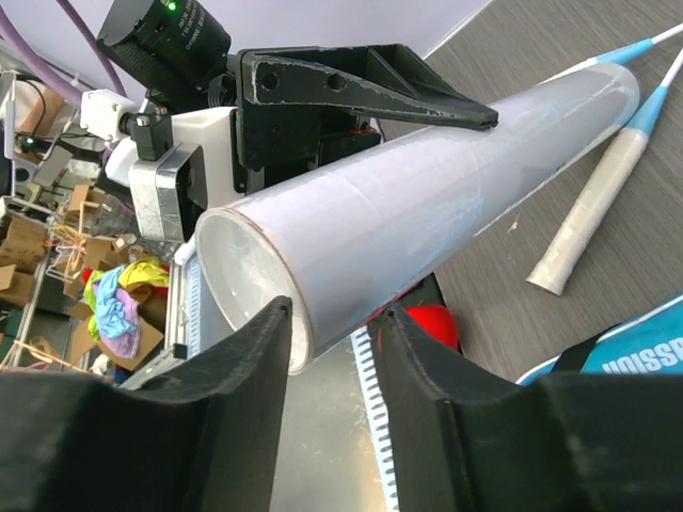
**Question:** Picture this frame reflected across its horizontal center line. On which side of the red ball, right or left, does the white racket handle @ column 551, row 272 land?
**Answer:** right

**Question:** Panning which way, right or left, would be a mistake if you want the white racket handle centred in the shot?
**Answer:** left

**Question:** In the camera's view, shifting the gripper which way, right or left, would widen the sideways gap to the red ball?
**Answer:** left

